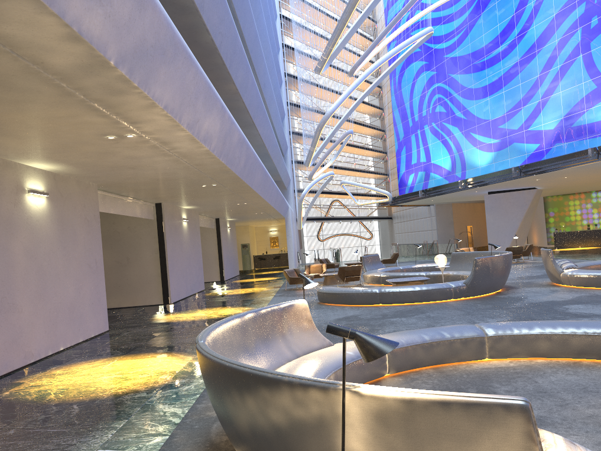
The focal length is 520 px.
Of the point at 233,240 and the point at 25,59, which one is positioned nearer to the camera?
the point at 25,59

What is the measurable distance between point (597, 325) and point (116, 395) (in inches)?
229

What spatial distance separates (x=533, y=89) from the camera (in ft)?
91.2

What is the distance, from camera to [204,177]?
1274 cm

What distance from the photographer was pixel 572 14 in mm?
25034

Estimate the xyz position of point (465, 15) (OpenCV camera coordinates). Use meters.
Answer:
(10.30, -13.08, 33.08)

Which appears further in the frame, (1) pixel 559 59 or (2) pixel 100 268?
(1) pixel 559 59

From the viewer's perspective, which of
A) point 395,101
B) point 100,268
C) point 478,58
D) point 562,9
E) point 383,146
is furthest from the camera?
point 383,146

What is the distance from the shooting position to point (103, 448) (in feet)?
15.0

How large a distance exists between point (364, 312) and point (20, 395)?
7087mm

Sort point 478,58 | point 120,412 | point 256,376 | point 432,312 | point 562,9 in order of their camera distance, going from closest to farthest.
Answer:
1. point 256,376
2. point 120,412
3. point 432,312
4. point 562,9
5. point 478,58

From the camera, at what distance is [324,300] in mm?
13757

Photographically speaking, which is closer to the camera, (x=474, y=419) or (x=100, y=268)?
(x=474, y=419)

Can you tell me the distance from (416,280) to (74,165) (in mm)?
9226

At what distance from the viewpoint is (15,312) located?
8503 millimetres

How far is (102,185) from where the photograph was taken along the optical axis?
12592 millimetres

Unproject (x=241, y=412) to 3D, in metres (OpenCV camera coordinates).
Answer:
(-0.34, 1.09, 3.01)

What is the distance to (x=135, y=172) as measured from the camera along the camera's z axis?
11.2m

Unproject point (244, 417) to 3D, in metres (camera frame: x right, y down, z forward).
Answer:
(-0.33, 1.11, 3.00)

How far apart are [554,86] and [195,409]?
26.6m

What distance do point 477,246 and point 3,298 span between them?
47578 mm

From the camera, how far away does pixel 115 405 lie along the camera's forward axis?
589 centimetres

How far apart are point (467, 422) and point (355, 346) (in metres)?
3.99
